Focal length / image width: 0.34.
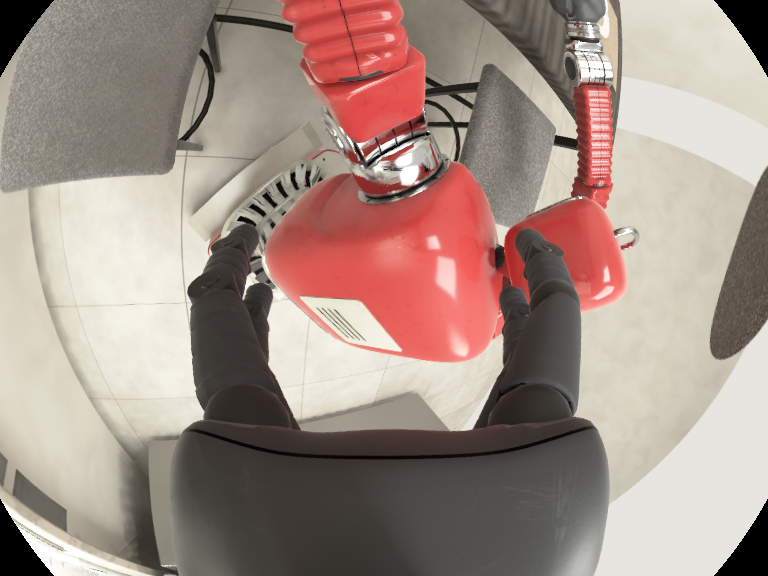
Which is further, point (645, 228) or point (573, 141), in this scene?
point (645, 228)

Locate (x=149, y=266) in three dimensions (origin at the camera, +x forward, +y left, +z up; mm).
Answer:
(753, 929, 85)

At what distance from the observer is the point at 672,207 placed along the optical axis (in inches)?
70.92

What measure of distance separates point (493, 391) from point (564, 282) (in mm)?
48

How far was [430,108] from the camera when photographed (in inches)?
41.44

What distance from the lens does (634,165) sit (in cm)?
217.4

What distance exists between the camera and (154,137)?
222 millimetres

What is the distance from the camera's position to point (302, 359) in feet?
4.537

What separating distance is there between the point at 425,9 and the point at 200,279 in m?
1.507

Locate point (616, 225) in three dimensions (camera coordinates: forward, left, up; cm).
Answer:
(257.4, -321.0, 86.3)

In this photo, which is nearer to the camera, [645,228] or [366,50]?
[366,50]

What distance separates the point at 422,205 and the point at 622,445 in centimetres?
467.8

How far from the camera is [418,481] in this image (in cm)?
2.6

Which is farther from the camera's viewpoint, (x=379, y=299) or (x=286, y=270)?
(x=286, y=270)

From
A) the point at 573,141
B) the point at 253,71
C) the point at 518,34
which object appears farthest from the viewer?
the point at 573,141

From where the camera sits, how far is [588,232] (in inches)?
7.42

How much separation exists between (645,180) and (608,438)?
373.1 cm

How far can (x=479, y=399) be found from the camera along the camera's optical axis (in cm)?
338.6

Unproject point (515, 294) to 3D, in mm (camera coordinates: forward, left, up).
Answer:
(134, -73, -4)

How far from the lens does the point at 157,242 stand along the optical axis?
73.9 cm

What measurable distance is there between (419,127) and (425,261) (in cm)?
14.9

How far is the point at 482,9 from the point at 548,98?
1.865 m

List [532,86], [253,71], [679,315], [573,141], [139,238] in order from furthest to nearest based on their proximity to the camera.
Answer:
1. [679,315]
2. [532,86]
3. [573,141]
4. [139,238]
5. [253,71]
